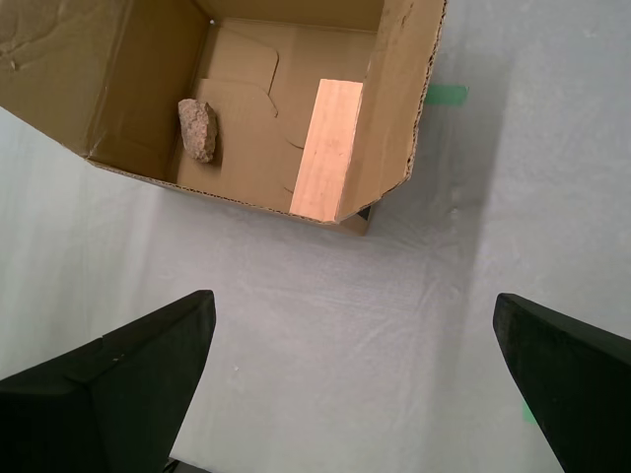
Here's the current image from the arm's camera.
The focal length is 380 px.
point <84, 389> range from camera (cm): 5.7
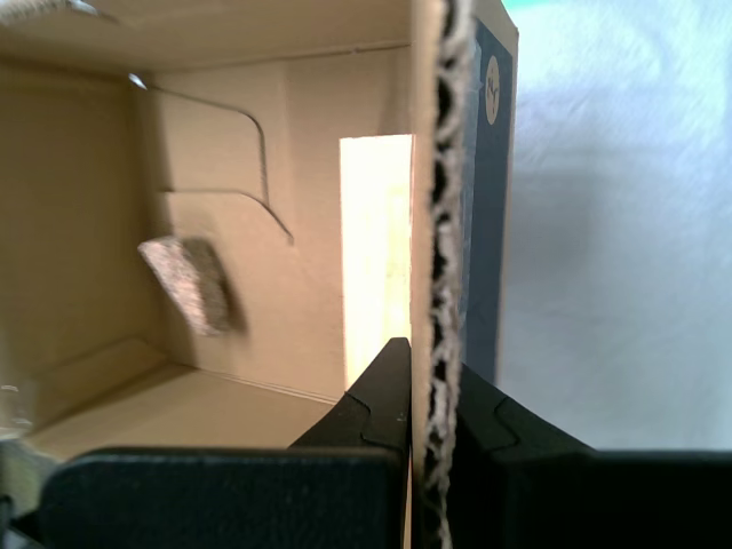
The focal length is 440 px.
point <164, 525> range from camera (cm): 3.7
